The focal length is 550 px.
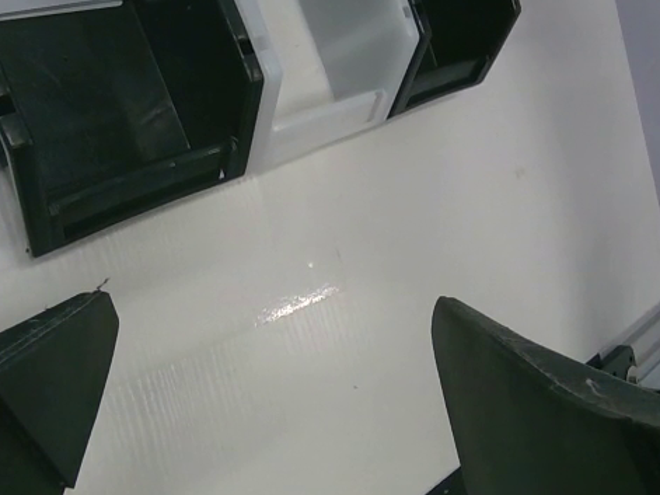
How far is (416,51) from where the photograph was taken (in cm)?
33.6

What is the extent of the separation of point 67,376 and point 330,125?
0.820 feet

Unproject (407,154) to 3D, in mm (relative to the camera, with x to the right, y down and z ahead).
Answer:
(59, -72, 429)

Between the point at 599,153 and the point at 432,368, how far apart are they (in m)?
0.35

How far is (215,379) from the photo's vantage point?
316mm

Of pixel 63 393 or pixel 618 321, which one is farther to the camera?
pixel 618 321

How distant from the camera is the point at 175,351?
302 millimetres

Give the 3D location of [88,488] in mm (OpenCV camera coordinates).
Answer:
(-122, 122, 268)

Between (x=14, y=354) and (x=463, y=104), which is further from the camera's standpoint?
(x=463, y=104)

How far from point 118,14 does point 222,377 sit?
21.3 centimetres

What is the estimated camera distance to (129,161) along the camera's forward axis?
28.9 centimetres

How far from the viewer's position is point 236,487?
0.32m

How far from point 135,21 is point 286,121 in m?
0.10

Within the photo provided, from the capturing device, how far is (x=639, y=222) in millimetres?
670

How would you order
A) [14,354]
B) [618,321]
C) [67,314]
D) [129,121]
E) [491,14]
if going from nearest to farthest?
1. [14,354]
2. [67,314]
3. [129,121]
4. [491,14]
5. [618,321]

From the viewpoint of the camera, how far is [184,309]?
30.7cm

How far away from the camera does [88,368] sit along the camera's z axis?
0.13m

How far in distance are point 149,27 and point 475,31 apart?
0.820ft

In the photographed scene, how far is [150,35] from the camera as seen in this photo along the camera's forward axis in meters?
0.30

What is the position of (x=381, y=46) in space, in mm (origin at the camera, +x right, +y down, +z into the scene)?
(32, -124, 341)

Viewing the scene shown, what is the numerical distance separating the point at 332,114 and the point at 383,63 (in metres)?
0.05

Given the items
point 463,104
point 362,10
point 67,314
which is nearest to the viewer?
point 67,314
